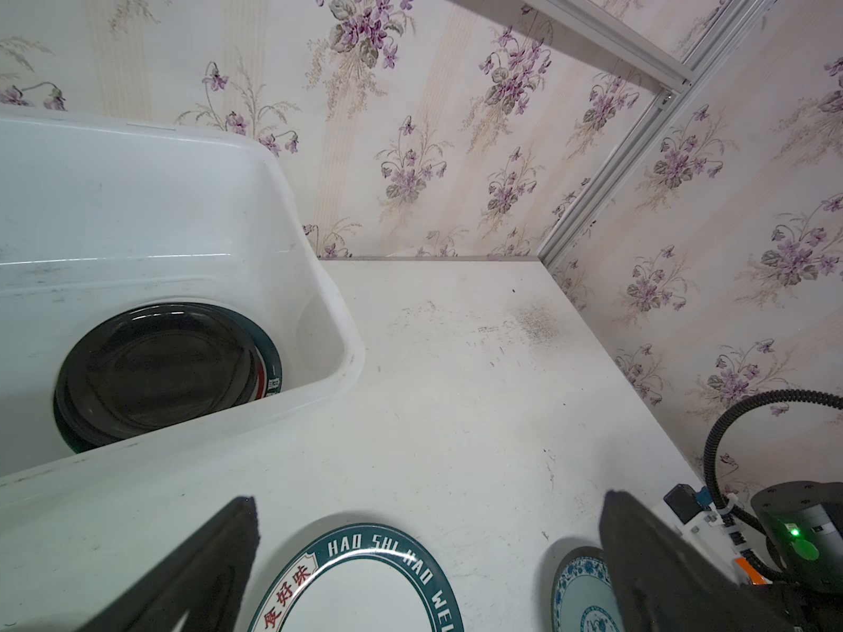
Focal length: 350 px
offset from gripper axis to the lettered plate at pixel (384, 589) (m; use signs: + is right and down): -0.043, 0.261
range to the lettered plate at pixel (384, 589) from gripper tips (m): 0.289
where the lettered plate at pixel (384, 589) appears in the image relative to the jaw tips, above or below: below
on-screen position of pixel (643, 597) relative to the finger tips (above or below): below
